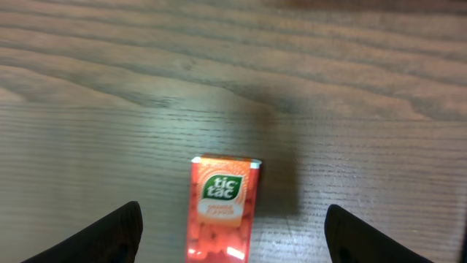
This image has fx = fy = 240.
Distance from the fingertips to the orange box at (x=224, y=175): 4 centimetres.
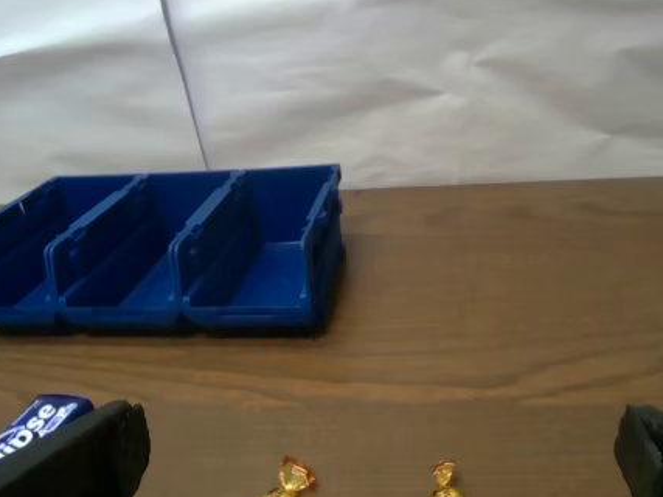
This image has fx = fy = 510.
Distance from the fingertips to the blue tray at (x=205, y=249): 33 centimetres.
